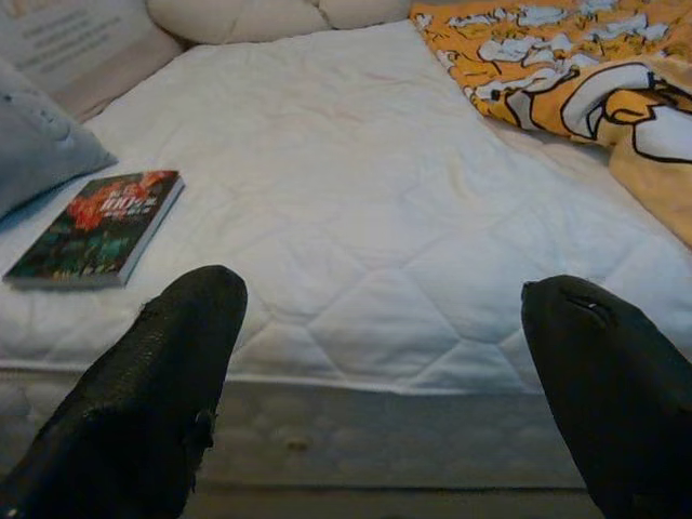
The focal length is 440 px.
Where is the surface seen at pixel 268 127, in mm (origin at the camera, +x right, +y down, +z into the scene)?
(-144, -232, 777)

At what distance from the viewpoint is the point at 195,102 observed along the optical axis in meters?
0.923

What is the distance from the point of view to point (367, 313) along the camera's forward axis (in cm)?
45.3

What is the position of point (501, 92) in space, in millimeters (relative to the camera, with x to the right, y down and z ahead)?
(251, -278, 735)

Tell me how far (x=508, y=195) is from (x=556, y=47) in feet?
1.836

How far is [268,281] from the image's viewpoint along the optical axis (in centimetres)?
48.1

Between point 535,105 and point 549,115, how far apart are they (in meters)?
0.025

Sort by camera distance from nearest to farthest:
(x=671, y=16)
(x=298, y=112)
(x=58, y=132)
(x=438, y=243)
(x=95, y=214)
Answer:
(x=438, y=243) < (x=95, y=214) < (x=58, y=132) < (x=298, y=112) < (x=671, y=16)

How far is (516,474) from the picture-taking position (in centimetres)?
56.1

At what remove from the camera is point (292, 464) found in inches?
22.47

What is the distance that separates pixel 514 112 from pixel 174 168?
520mm

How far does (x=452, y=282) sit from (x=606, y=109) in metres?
0.285

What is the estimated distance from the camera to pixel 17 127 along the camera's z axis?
59.1 cm

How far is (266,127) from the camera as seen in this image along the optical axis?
0.777 meters

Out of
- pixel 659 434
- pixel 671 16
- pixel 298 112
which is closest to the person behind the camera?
pixel 659 434

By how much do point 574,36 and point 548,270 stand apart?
758 millimetres

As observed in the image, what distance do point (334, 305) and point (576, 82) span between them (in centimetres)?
42.0

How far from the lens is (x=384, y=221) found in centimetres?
52.3

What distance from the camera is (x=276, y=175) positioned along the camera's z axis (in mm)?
635

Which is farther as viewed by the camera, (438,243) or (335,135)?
(335,135)

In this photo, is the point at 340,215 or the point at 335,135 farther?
the point at 335,135

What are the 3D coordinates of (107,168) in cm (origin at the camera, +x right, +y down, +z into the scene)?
(-39.3, -14.7, 71.1)

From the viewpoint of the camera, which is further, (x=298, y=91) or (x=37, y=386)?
(x=298, y=91)
